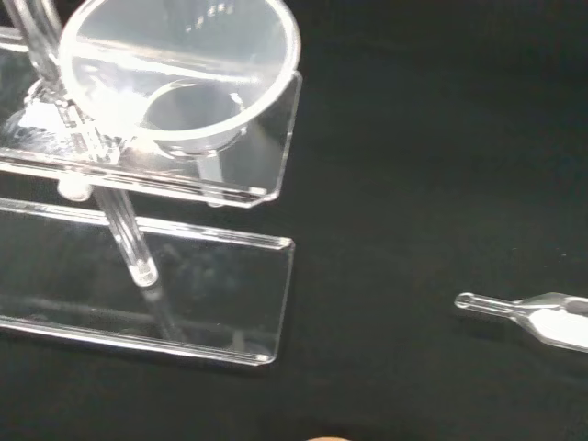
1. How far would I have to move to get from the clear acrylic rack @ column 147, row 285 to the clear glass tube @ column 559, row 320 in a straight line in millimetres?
A string stretched from the clear acrylic rack @ column 147, row 285 to the clear glass tube @ column 559, row 320 would measure 282 millimetres.
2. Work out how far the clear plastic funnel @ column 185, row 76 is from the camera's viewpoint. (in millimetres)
In camera coordinates, the clear plastic funnel @ column 185, row 76 has a depth of 249 millimetres.
